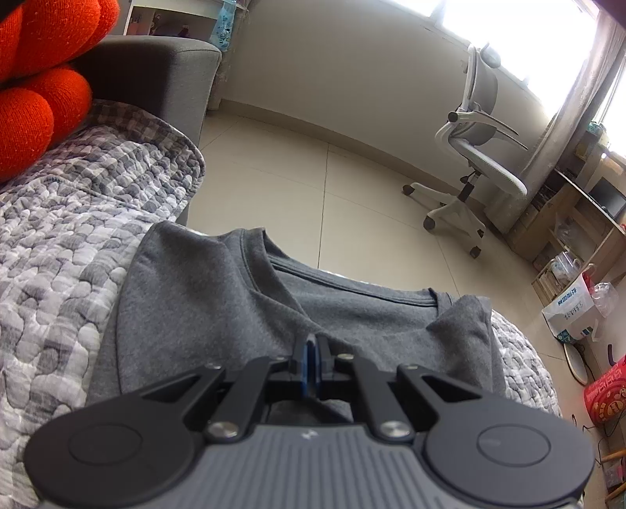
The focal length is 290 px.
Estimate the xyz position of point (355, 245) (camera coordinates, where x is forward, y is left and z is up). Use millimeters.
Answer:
(1051, -169, 111)

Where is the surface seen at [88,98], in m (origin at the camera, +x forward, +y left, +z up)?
(0.252, 0.295, 0.237)

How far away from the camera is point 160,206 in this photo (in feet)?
1.07

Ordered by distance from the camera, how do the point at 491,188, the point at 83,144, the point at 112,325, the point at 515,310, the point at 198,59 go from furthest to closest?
1. the point at 491,188
2. the point at 515,310
3. the point at 198,59
4. the point at 83,144
5. the point at 112,325

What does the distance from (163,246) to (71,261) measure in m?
0.07

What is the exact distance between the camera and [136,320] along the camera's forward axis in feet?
0.45

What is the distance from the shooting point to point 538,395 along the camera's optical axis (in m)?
0.21

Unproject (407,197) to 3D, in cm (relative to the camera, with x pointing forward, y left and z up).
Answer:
(159.1, -57.2, 45.5)

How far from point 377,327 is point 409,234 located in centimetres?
115.1

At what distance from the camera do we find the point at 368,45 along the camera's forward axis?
1.33 metres

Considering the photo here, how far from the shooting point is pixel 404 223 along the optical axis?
133.4 cm

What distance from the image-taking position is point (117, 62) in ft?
0.90

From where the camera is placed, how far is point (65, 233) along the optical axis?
167 millimetres

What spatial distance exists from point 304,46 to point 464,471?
194.8 centimetres

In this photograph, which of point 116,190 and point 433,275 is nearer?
point 116,190

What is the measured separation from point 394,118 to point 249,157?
101.2 cm

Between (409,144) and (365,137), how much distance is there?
0.30m

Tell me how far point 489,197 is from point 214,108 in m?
2.04

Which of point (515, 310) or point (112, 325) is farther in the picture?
point (515, 310)

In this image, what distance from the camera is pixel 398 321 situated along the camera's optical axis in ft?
0.73

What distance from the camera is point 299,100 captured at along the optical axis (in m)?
1.61

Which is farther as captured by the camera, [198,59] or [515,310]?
[515,310]

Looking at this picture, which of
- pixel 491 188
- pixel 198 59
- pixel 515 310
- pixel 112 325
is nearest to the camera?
pixel 112 325
